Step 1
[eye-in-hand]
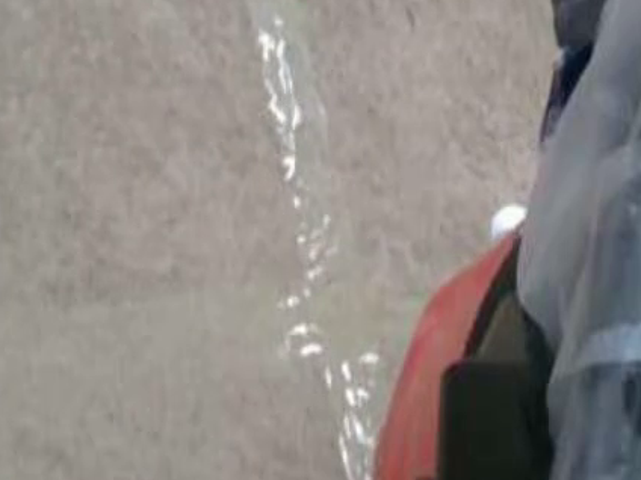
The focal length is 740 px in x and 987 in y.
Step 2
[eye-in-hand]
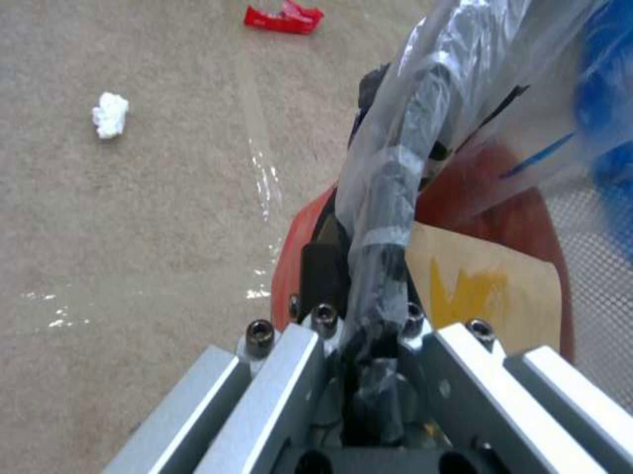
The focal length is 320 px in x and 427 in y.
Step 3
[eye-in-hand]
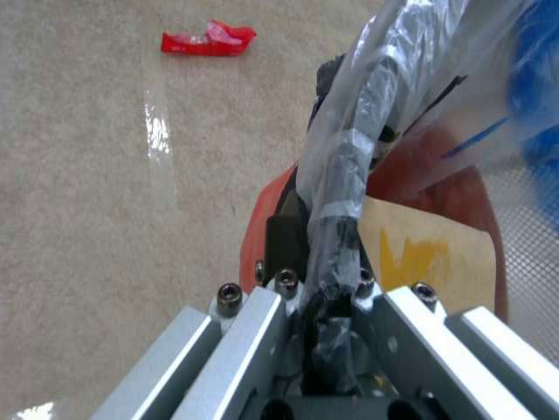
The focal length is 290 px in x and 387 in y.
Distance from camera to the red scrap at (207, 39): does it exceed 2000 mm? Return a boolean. false
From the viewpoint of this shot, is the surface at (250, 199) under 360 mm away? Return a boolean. false
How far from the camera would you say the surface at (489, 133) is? roughly 166 mm
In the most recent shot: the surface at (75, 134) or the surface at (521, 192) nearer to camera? the surface at (521, 192)
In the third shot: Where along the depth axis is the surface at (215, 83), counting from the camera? roughly 644 mm
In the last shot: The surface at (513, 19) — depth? roughly 131 mm
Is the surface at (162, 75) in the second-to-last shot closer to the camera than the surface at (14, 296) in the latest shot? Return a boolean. false
